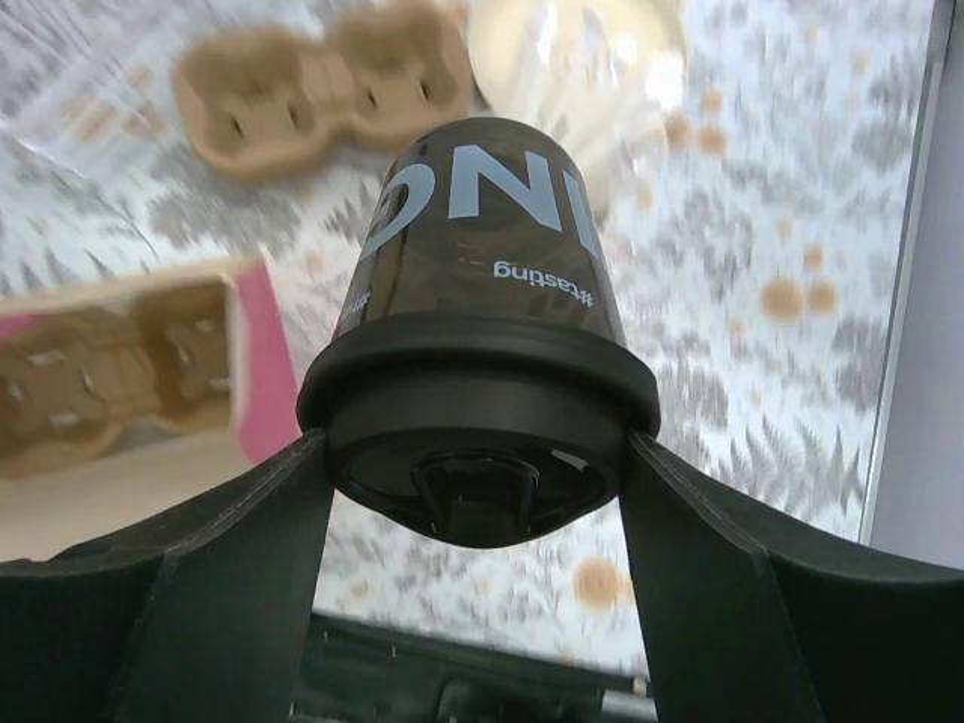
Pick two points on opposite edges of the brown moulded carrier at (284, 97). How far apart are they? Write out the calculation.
Physical span ≈ 21.2 cm
Edge pixels: (184, 118), (468, 61)
Span in pixels = √((468 - 184)² + (118 - 61)²) = 290 px
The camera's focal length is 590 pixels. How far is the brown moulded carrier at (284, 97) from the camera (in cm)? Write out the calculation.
Distance = focal length · physical span / span in pixels = 590 · 21.2 / 290 = 43.1 cm
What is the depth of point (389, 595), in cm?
46.8
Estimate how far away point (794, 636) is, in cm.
6.5
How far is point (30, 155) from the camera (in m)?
0.47
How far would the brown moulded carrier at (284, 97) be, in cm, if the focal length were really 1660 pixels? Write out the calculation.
Distance = focal length · physical span / span in pixels = 1660 · 21.2 / 290 = 121.4 cm
